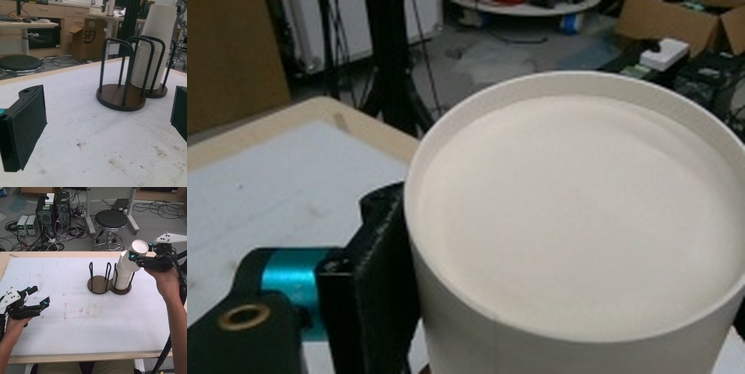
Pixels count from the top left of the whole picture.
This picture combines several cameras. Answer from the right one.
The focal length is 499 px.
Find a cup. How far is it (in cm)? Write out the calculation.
Position in the image: (584, 301)
Endpoints: (421, 294), (743, 294)
Size in pixels = 743 - 421 = 322 px
True size ≈ 5.1 cm
Depth = focal length × true size / size in pixels = 499 × 5.1 / 322 = 7.9 cm
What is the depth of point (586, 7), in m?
2.772
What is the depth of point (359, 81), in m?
2.172
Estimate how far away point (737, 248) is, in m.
0.083
